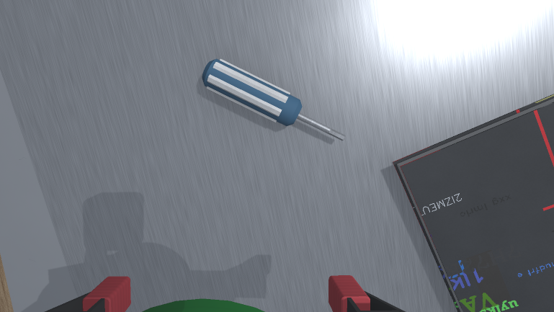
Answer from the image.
Distance between end-effector fingertips and the spot at [117, 88]?
1: 77 mm
2: 294 mm
3: 150 mm
4: 39 mm
Answer: 3: 150 mm
To point the jaws dead-on at the screwdriver at pixel [257, 95], how much should they move horizontally and vertically in the gripper's frame?
1: right: 13 mm and up: 93 mm
2: right: 13 mm and down: 93 mm
Answer: 1: right: 13 mm and up: 93 mm
the move, not forward, that aims the claw at the spot at [63, 186]?
1: right: 130 mm and down: 34 mm
2: right: 130 mm and up: 34 mm
3: left: 130 mm and down: 34 mm
4: left: 130 mm and up: 34 mm
Answer: 4: left: 130 mm and up: 34 mm
